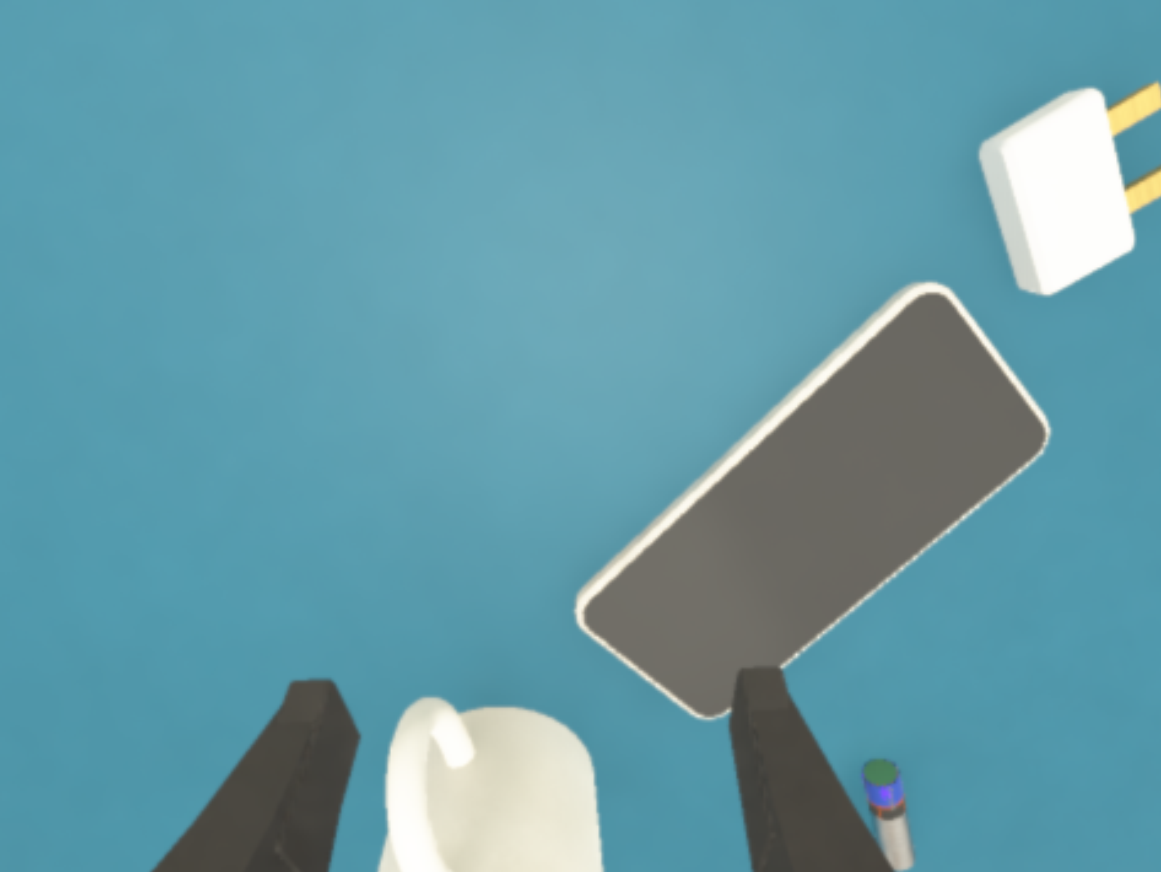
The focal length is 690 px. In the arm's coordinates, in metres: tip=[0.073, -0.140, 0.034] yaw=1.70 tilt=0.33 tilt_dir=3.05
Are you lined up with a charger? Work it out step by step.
Charger: at (1068, 187)
Where the gripper would land: (541, 497)
Error right in the picture ~ 0.144 m
Error up in the picture ~ 0.087 m
Picture right, in the arm's axes = (cos(yaw), sin(yaw)) = (cos(1.70), sin(1.70)) = (-0.129, 0.992)
Picture up, in the arm's axes = (-sin(yaw), cos(yaw)) = (-0.992, -0.129)
Move = error right * picture right + error up * picture up = 0.144 * (-0.129, 0.992) + 0.087 * (-0.992, -0.129) = (-0.105, 0.132) m
New position = tip + move = (0.073, -0.140) + (-0.105, 0.132) = (-0.032, -0.008) m
Distance to move = sqrt((-0.105)**2 + 0.132**2) = 0.169 m
Lined up (within 0.02 m)? 0.169 >= 0.02, so no
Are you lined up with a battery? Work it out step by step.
Battery: at (889, 811)
Where the gripper would land: (541, 497)
Error right in the picture ~ 0.129 m
Error up in the picture ~ -0.136 m
Picture right, in the arm's axes = (cos(yaw), sin(yaw)) = (cos(1.70), sin(1.70)) = (-0.129, 0.992)
Picture up, in the arm's axes = (-sin(yaw), cos(yaw)) = (-0.992, -0.129)
Move = error right * picture right + error up * picture up = 0.129 * (-0.129, 0.992) + (-0.136) * (-0.992, -0.129) = (0.118, 0.146) m
New position = tip + move = (0.073, -0.140) + (0.118, 0.146) = (0.191, 0.006) m
Distance to move = sqrt(0.118**2 + 0.146**2) = 0.188 m
Lined up (within 0.02 m)? 0.188 >= 0.02, so no
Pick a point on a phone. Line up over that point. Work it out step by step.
Phone: at (818, 502)
Where the gripper would land: (541, 497)
Error right in the picture ~ 0.088 m
Error up in the picture ~ -0.003 m
Picture right, in the arm's axes = (cos(yaw), sin(yaw)) = (cos(1.70), sin(1.70)) = (-0.129, 0.992)
Picture up, in the arm's axes = (-sin(yaw), cos(yaw)) = (-0.992, -0.129)
Move = error right * picture right + error up * picture up = 0.088 * (-0.129, 0.992) + (-0.003) * (-0.992, -0.129) = (-0.008, 0.088) m
New position = tip + move = (0.073, -0.140) + (-0.008, 0.088) = (0.065, -0.052) m
Distance to move = sqrt((-0.008)**2 + 0.088**2) = 0.088 m
Lined up before the move (within 0.02 m)? 0.088 >= 0.02, so no
